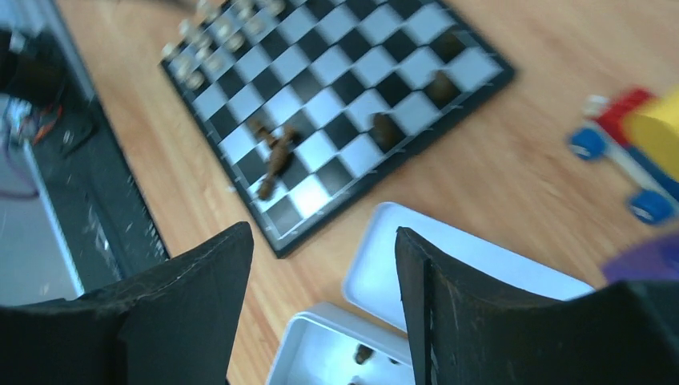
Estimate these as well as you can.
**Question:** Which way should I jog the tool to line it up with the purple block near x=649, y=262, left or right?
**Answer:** right

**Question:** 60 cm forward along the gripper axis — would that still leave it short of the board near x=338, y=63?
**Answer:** no

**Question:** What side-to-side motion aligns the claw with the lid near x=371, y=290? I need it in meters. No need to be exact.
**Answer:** 0.04 m to the right

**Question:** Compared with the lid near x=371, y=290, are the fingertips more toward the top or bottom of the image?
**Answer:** top

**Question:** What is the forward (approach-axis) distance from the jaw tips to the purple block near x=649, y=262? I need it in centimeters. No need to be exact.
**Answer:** 4 cm

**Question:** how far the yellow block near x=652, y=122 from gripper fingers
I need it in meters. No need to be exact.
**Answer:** 0.22 m

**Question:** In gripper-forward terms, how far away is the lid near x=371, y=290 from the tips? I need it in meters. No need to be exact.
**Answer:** 0.05 m

